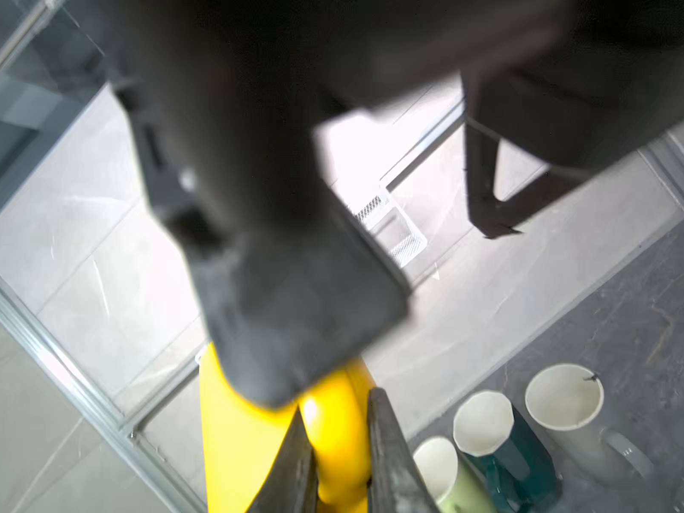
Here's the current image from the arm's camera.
Operator: Looking at this photo, what's the depth of point (585,257)?
Robot: 0.580 meters
Operator: Less than 1.1 meters from the camera: is that where point (121,148) is?
Robot: yes
Operator: What's the 3D distance point (466,490) to point (113,314)?
Robot: 0.757 meters
Operator: Point (466,490): more than 0.9 meters from the lens or not?
Robot: no
Operator: Compute the depth of point (112,179) in camera coordinates.
Robot: 0.626 meters
Operator: What's the camera-distance offset of point (113,314) beyond point (670,219)?
Robot: 0.157 meters
Operator: Could you work out the distance between point (121,148) and point (585,257)?
Robot: 0.995 meters
Operator: Distance, point (51,275) to point (670,219)?
Robot: 1.271 meters
